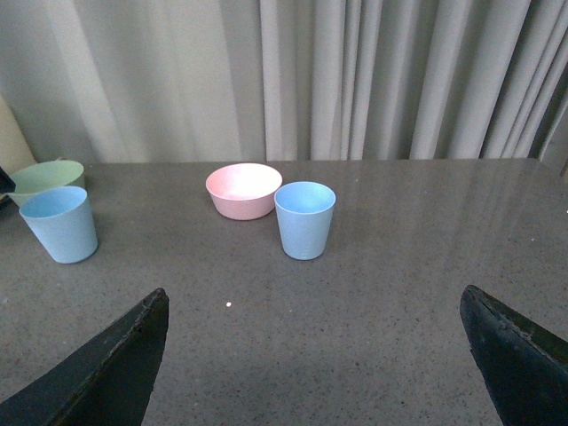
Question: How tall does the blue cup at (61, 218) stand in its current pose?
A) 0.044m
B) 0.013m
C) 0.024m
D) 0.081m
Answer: D

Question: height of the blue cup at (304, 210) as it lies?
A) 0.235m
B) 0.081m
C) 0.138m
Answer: B

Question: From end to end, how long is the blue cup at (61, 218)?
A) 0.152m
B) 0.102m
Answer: B

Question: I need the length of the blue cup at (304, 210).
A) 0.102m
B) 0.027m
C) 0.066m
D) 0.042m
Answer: A

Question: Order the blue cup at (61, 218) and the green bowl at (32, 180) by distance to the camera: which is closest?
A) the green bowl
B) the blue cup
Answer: B

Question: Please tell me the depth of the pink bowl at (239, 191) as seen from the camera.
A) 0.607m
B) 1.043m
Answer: A

